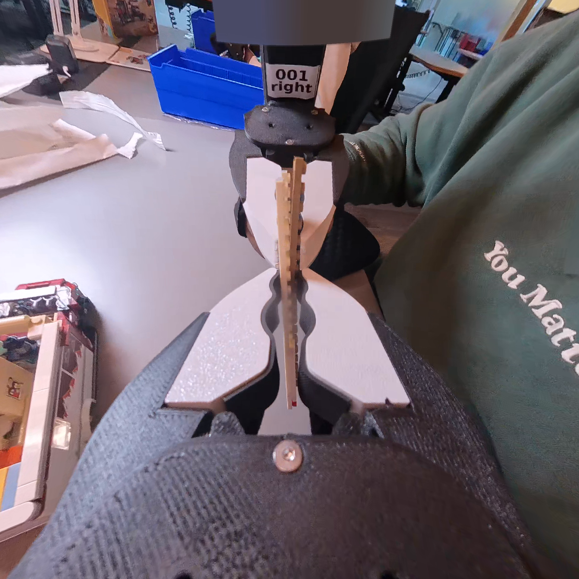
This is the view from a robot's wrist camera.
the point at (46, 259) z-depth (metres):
0.28
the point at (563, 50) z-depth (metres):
0.21
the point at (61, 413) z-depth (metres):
0.16
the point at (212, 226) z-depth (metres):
0.36
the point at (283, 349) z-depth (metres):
0.27
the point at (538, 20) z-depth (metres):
3.00
